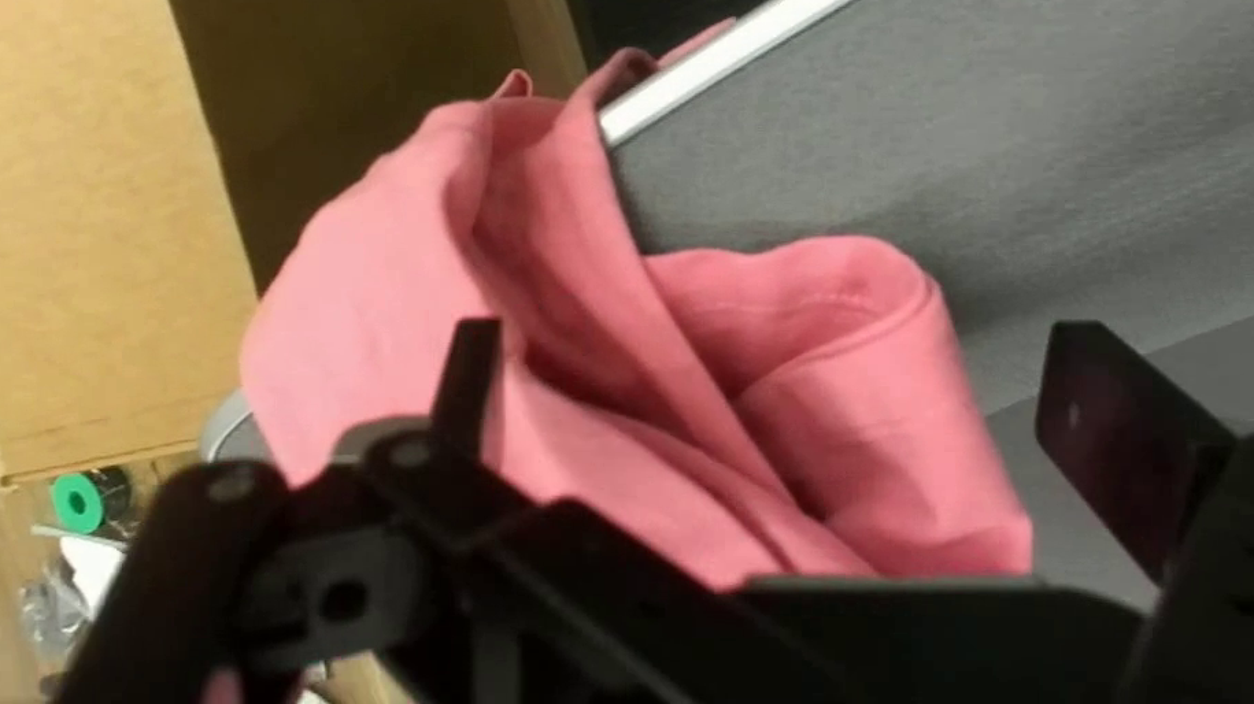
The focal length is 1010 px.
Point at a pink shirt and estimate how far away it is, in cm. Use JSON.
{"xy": [731, 397], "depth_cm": 20.6}
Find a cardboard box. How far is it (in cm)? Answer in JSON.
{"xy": [30, 151], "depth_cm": 38.5}
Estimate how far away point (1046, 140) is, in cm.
17.8
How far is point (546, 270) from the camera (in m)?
0.20
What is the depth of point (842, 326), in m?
0.19
